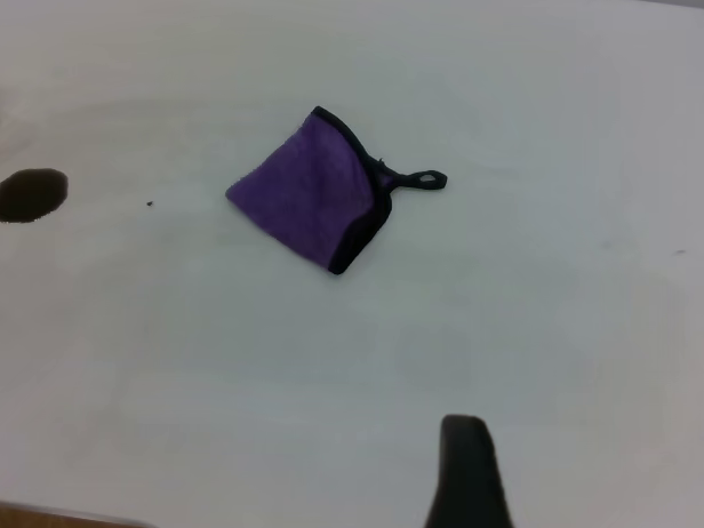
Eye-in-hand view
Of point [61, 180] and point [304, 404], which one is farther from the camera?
point [61, 180]
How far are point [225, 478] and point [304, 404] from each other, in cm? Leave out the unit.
7.2
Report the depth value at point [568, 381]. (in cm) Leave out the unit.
50.2
